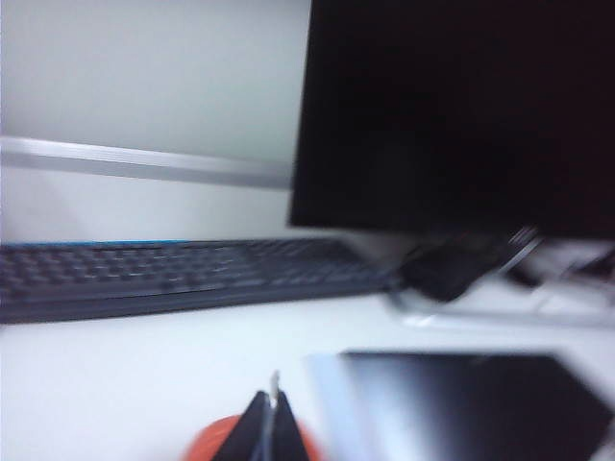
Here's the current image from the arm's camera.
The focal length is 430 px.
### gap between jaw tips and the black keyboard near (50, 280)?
374 millimetres, roughly.

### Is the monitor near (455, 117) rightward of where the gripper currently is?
Yes.

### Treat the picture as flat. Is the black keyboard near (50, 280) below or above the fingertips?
The black keyboard near (50, 280) appears above the fingertips in the picture.

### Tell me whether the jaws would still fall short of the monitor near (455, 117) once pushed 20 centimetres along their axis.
Yes.

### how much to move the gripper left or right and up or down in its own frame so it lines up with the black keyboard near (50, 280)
It's 230 millimetres to the left and 149 millimetres down in the gripper's frame.

